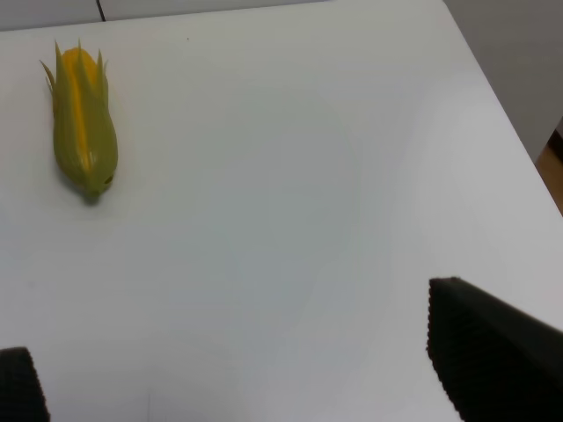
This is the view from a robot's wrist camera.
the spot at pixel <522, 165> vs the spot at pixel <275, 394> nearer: the spot at pixel <275, 394>
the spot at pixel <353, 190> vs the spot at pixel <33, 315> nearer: the spot at pixel <33, 315>
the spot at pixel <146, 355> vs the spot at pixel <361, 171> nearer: the spot at pixel <146, 355>
